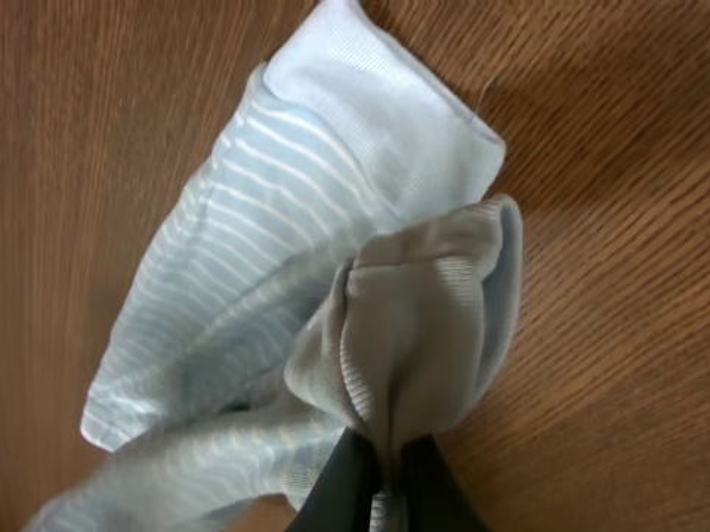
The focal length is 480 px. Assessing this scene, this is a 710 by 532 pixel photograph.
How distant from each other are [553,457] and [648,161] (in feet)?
0.39

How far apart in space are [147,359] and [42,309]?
0.09 meters

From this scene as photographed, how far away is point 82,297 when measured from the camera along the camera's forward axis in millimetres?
272

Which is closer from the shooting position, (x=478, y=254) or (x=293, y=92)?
(x=478, y=254)

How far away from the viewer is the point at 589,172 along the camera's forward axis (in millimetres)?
127

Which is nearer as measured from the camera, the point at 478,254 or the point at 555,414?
the point at 478,254

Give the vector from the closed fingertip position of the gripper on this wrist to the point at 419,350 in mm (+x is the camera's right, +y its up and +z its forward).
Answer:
(4, 18, -2)

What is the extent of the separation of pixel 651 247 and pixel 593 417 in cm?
6.9

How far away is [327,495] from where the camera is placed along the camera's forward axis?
0.06 m

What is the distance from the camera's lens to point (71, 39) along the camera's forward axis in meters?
0.19

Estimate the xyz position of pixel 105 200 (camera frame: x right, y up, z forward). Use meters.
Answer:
(-0.110, 0.029, 0.223)

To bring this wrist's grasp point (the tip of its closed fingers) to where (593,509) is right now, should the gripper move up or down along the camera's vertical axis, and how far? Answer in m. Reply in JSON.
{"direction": "down", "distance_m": 0.063}

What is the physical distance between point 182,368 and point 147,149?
11.1 cm

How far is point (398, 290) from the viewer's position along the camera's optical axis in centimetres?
9.2

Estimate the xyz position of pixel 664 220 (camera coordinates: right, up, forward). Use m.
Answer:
(0.085, 0.012, 0.124)

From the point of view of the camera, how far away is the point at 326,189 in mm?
163

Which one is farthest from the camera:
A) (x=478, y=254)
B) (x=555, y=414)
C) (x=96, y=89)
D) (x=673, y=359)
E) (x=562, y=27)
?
(x=96, y=89)

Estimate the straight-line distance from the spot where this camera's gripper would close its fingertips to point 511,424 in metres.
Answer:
0.11

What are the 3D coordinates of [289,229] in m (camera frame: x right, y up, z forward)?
(-0.023, 0.013, 0.178)

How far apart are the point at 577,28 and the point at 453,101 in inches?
1.42

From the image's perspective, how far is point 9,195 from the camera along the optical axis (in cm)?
25.4

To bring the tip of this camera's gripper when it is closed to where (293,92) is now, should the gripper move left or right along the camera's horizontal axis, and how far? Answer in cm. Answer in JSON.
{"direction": "left", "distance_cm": 2.7}

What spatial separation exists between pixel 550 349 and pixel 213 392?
163 millimetres

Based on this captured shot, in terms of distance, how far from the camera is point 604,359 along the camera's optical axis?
0.496ft

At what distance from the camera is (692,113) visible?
0.11m

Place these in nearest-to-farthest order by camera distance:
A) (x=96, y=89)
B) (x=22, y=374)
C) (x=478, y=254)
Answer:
(x=478, y=254), (x=96, y=89), (x=22, y=374)

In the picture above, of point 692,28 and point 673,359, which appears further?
point 673,359
